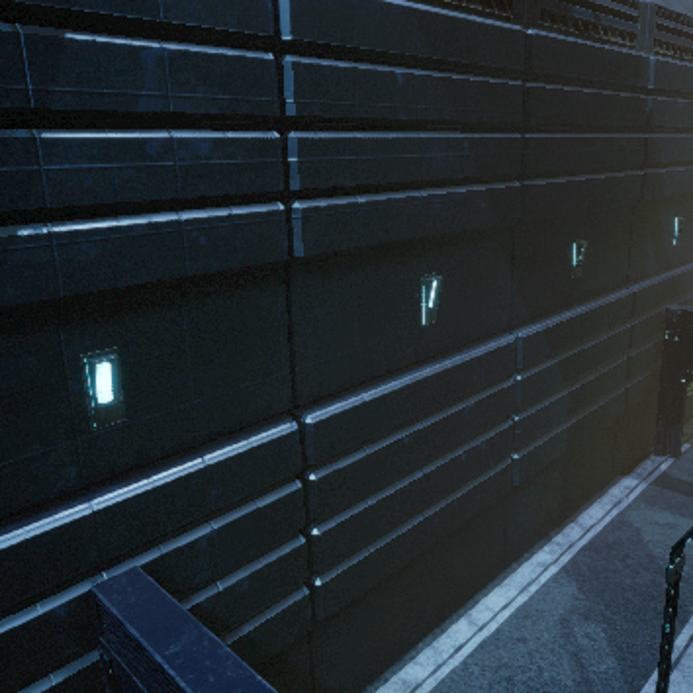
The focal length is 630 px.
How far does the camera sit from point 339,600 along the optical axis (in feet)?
34.9

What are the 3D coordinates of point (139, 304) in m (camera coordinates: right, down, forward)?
(-2.45, -0.51, 7.39)

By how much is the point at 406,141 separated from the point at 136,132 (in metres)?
4.51

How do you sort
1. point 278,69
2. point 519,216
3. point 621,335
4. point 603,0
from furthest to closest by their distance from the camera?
point 621,335 → point 603,0 → point 519,216 → point 278,69

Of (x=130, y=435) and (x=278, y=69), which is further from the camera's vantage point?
(x=278, y=69)

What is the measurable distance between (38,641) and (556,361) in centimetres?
1176

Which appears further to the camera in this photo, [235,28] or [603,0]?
[603,0]

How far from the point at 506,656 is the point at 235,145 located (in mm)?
10953

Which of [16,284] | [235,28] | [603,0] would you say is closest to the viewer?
[16,284]

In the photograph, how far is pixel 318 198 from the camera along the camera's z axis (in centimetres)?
886

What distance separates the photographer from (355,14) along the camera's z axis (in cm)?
863

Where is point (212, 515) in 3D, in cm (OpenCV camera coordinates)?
(-184, 231, 865)

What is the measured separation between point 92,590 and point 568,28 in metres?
14.0

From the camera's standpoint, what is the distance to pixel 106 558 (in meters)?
7.46

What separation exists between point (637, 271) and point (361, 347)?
440 inches

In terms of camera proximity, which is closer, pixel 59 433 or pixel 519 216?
pixel 59 433

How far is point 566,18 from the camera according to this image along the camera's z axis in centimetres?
1358

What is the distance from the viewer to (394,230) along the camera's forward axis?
32.8 feet

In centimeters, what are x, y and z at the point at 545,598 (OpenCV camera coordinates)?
(446, 562, 1425)

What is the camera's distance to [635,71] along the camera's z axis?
15.1m

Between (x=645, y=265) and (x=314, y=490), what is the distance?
13169mm

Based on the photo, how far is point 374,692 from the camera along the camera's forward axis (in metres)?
11.9

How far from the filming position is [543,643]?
12966 mm
